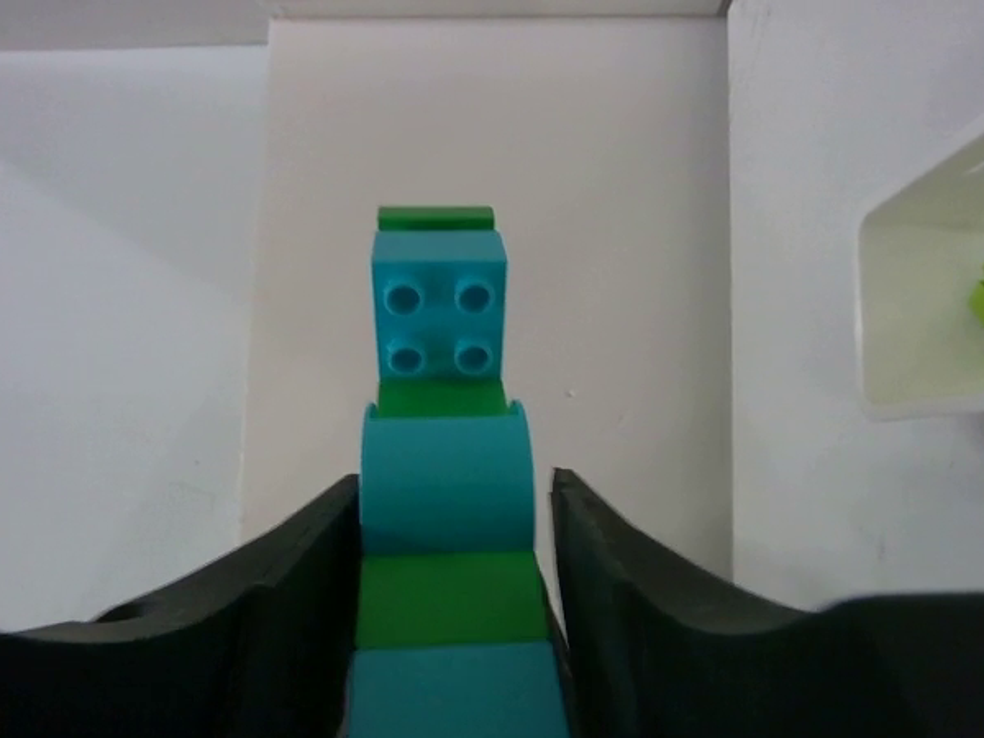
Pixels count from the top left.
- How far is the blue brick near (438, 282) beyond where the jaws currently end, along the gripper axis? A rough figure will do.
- Looks like 2 centimetres.
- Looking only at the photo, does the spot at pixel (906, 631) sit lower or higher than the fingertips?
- The spot at pixel (906, 631) is lower in the photo.
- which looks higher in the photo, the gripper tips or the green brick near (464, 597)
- The gripper tips are higher in the photo.
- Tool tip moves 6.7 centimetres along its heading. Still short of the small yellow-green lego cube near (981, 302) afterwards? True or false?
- true
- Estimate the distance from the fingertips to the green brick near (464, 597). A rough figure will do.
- I estimate 4 centimetres.
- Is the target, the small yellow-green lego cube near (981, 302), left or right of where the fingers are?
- Right, I think.
